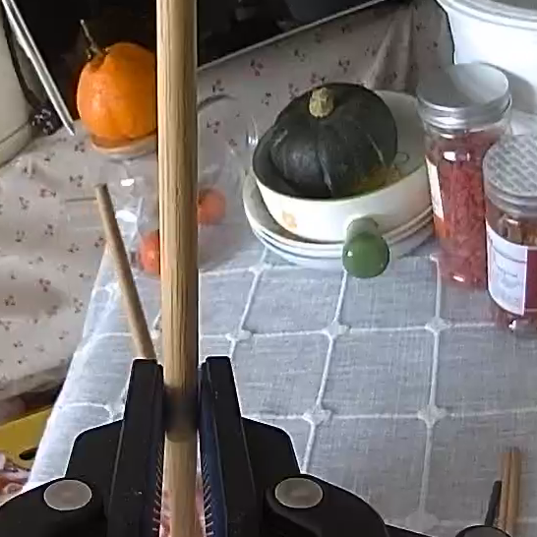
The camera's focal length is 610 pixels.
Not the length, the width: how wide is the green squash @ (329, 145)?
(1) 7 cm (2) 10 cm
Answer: 2
